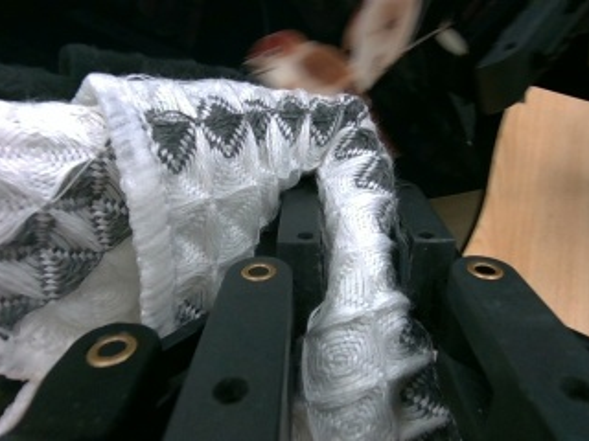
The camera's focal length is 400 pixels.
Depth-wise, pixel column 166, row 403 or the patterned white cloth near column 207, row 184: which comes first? pixel column 166, row 403
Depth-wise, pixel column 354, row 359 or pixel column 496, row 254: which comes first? pixel column 354, row 359
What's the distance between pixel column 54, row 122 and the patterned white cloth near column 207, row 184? 2.9 cm
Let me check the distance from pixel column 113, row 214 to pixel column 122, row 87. 2.5 cm
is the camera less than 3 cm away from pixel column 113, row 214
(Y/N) N
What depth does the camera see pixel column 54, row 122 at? 7.6 cm
